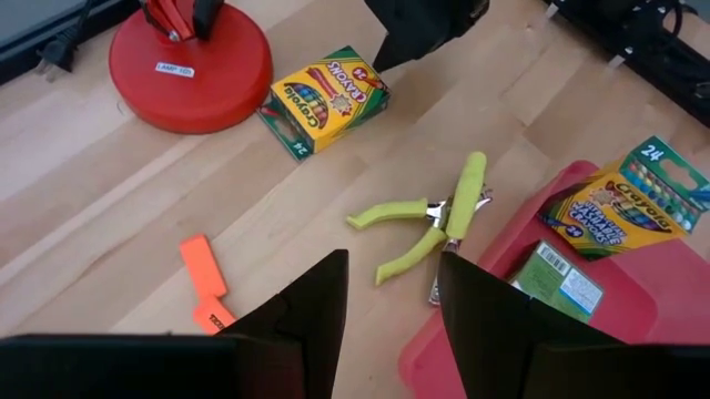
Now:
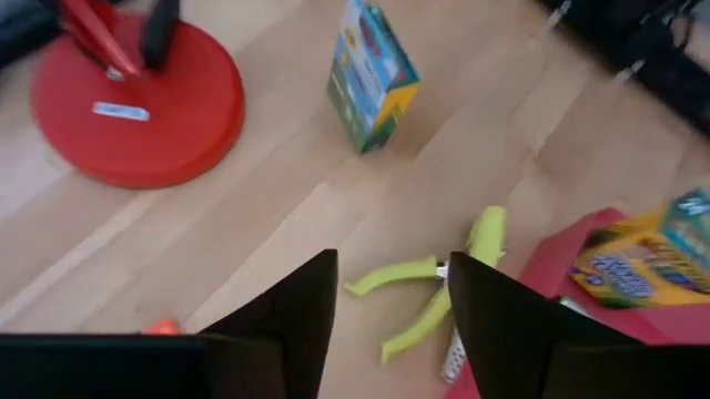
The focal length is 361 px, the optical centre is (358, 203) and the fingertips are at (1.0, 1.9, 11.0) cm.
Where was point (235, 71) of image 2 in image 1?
[266, 44]
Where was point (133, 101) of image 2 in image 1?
[185, 62]
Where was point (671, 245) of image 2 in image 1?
[631, 186]
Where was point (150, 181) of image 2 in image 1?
[193, 126]
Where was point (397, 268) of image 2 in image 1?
[394, 206]
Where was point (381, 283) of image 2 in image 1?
[379, 217]
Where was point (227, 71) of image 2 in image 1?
[260, 43]
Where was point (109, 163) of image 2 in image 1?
[163, 108]
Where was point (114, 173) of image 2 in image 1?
[166, 117]
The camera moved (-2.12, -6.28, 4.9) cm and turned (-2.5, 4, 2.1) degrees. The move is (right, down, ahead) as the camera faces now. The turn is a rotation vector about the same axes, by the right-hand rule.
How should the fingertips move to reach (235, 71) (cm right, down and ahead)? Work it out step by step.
Match in image 1: (266, 44)
Lens distortion: small
Corrected for the turn = (266, 44) rotated by (2.5, -4, -2.1) degrees = (230, 25)
Disparity in y = 25 − 71 = -46 px
Pixels from centre = 25 − 203 = -178 px
Depth = (focal length × move down − pixels from centre × move ahead) ÷ disparity = (361 × (-6.28) − (-178) × 4.9) ÷ (-46) = (-2267.08 − (-872.2)) ÷ (-46) = -1394.88 ÷ (-46) = 30.3 cm
Right of the camera = (x − centre x) × depth ÷ focal length = (235 − 358) × 30.3 ÷ 361 = -10.3 cm
Down from the camera = (y − centre y) × depth ÷ focal length = (71 − 203) × 30.3 ÷ 361 = -11.1 cm
Offset = (right, down, depth) − fingertips = (-10.3, -11.1, 30.3) − (1.0, 1.9, 11.0) = (-11.3, -13.0, 19.3) cm
Between the fingers? no
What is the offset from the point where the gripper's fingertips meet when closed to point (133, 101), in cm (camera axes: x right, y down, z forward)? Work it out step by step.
Match in image 1: (185, 62)
Lens distortion: small
Corrected for the turn = (185, 62) rotated by (2.5, -4, -2.1) degrees = (144, 45)
Disparity in y = 45 − 101 = -56 px
Pixels from centre = 45 − 203 = -158 px
Depth = (focal length × move down − pixels from centre × move ahead) ÷ disparity = (361 × (-6.28) − (-158) × 4.9) ÷ (-56) = (-2267.08 − (-774.2)) ÷ (-56) = -1492.88 ÷ (-56) = 26.7 cm
Right of the camera ≈ -16.8 cm
Down from the camera ≈ -7.7 cm
Offset = (right, down, depth) − fingertips = (-16.8, -7.7, 26.7) − (1.0, 1.9, 11.0) = (-17.8, -9.6, 15.7) cm
Between the fingers? no
